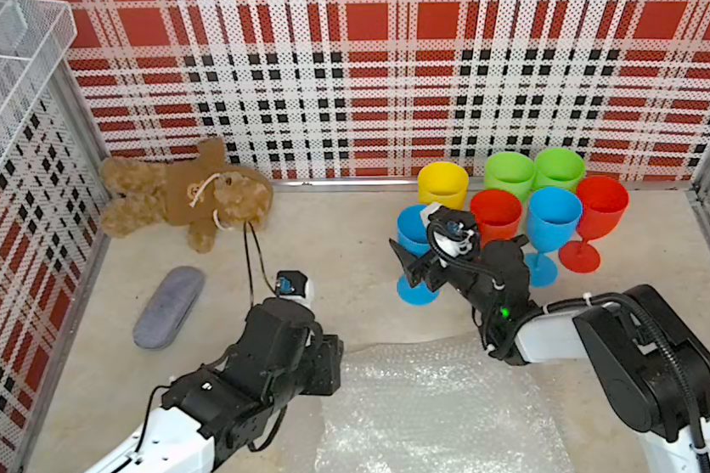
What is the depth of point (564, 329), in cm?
70.0
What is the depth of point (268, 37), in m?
1.033
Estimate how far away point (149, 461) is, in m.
0.509
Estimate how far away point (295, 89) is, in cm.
112.0
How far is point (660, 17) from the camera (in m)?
1.002
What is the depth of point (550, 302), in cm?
75.4
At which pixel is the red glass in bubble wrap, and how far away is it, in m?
(601, 204), 0.989 m
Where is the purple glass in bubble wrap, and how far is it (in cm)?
(172, 297), 103.5 cm
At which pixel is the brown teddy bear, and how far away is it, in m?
(207, 195), 1.116 m
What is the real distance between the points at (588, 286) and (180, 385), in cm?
74.8
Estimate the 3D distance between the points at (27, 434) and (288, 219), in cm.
55.4
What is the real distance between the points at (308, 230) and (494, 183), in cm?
36.8
